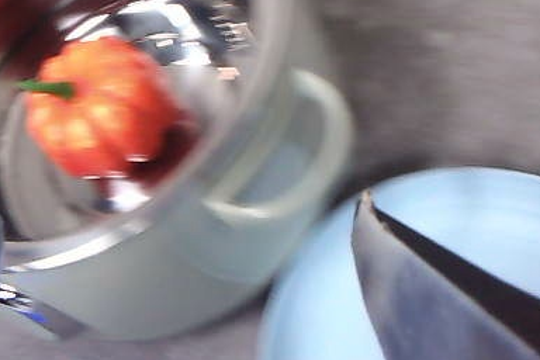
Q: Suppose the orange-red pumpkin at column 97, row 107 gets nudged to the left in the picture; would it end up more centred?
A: No.
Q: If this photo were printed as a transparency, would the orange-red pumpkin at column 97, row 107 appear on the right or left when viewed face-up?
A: Left.
